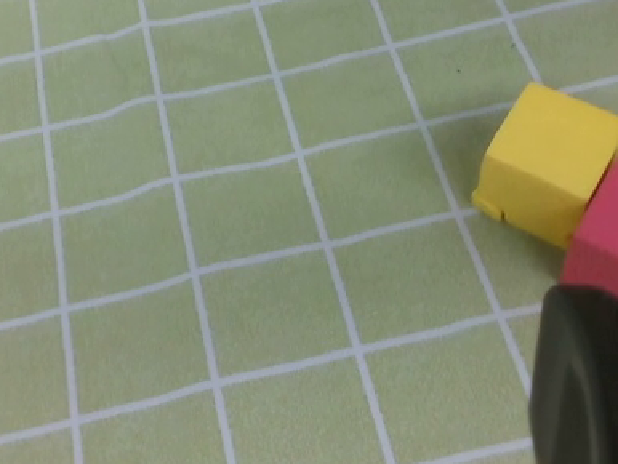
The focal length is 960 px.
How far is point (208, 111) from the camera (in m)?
0.39
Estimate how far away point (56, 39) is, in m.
0.42
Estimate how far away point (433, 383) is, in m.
0.32
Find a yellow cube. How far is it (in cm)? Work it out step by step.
Location: (548, 157)
Edge pixels: (512, 225), (579, 101)
Apparent size = √((579 - 512)² + (225 - 101)²) = 141 px
True size ≈ 4.9 cm
Distance = focal length × true size / apparent size = 960 × 4.9 / 141 = 33.4 cm
